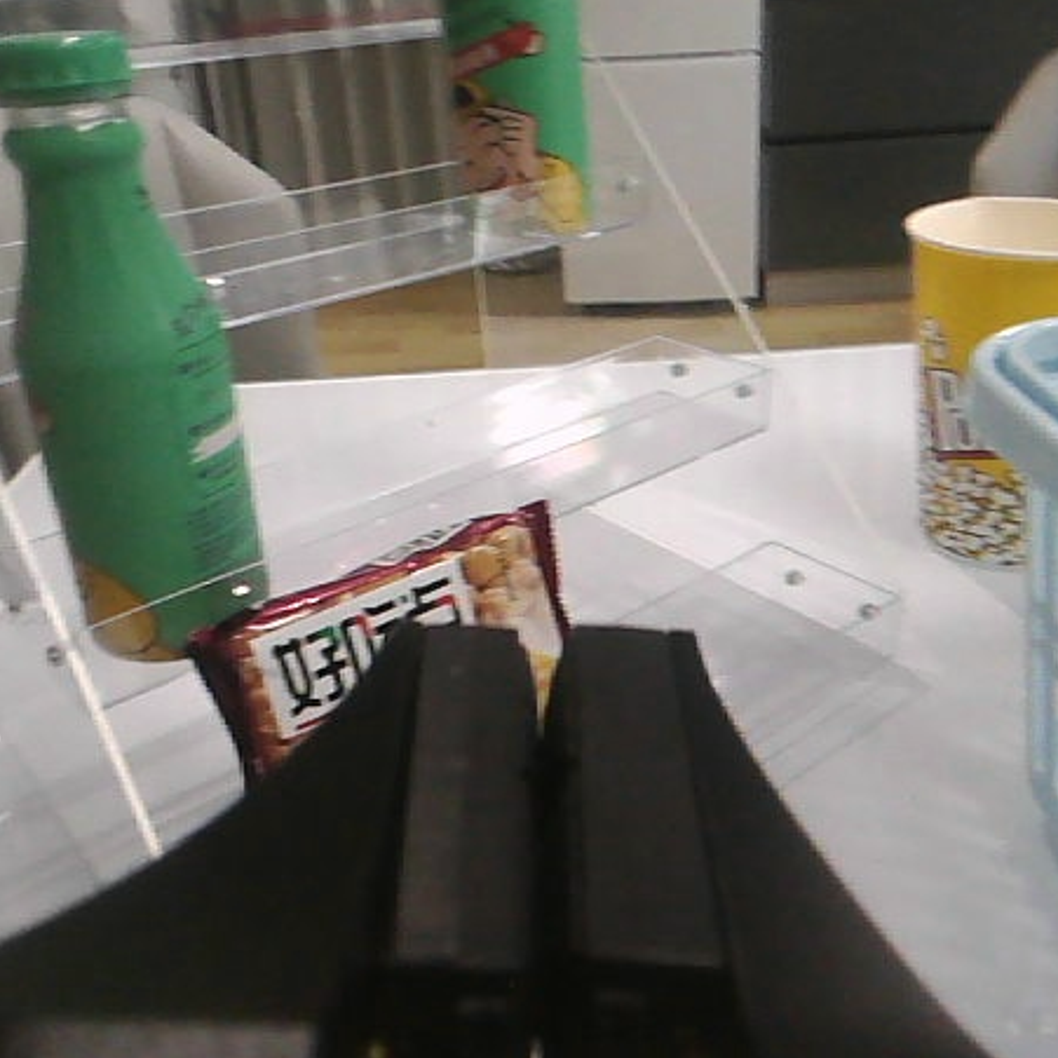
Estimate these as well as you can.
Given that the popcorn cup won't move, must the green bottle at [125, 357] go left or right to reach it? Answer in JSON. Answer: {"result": "right"}
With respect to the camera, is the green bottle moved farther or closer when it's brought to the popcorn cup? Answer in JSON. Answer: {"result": "farther"}
